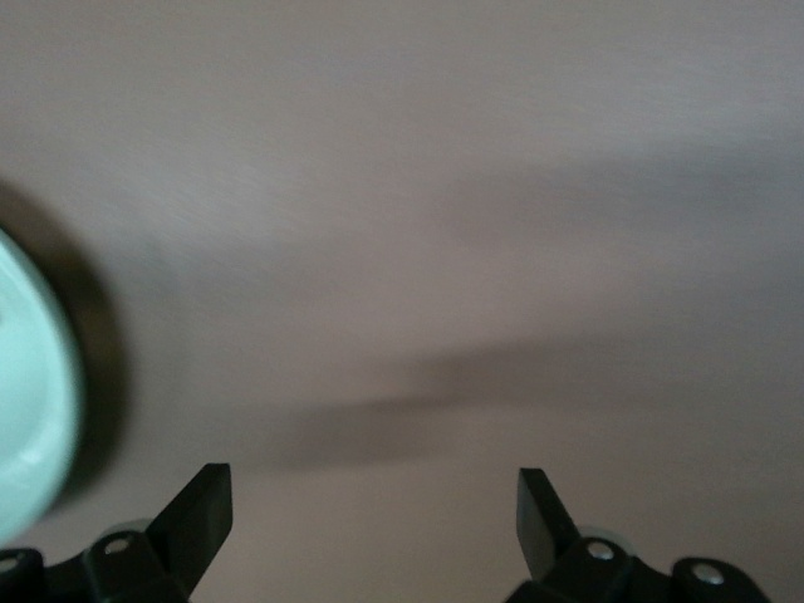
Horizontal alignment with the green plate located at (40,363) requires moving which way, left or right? left
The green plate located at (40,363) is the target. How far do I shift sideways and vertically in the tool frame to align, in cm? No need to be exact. 17 centimeters to the left, 3 centimeters up
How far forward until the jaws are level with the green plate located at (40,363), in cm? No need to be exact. 7 centimeters
